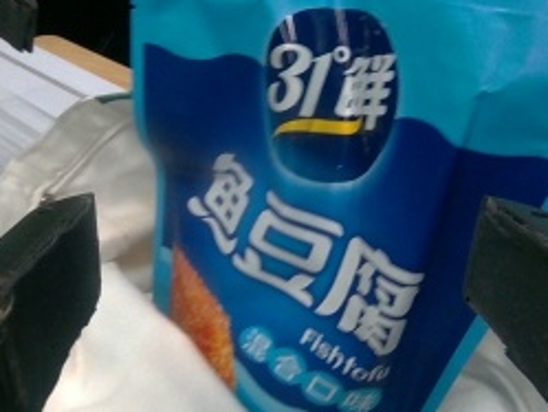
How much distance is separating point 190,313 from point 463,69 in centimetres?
15.7

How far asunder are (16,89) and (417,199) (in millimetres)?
555

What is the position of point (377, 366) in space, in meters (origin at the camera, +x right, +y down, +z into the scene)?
(0.036, 0.057, 0.173)

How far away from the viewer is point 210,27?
0.589ft

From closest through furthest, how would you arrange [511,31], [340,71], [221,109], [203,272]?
1. [511,31]
2. [340,71]
3. [221,109]
4. [203,272]

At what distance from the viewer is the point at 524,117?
13.1 centimetres

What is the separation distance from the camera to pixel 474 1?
0.425 feet

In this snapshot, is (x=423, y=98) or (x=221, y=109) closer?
(x=423, y=98)

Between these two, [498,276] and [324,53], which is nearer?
[498,276]

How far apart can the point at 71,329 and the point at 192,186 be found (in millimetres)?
147

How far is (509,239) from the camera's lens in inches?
3.38

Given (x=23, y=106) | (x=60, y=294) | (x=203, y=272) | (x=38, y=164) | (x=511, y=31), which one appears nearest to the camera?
(x=60, y=294)

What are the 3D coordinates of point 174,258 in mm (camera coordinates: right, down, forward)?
(-51, 27, 242)

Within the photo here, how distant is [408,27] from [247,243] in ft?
0.324

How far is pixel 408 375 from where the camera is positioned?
177 mm

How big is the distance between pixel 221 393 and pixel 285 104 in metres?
0.122

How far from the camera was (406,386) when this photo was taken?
0.180 m

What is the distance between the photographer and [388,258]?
0.162 metres

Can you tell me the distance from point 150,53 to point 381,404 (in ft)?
0.541

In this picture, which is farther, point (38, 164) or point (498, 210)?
point (38, 164)

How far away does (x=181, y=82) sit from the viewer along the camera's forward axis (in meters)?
0.194

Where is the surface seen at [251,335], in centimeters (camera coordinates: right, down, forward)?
(-0.9, 5.3, 19.7)

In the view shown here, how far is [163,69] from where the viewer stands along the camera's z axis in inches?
7.65
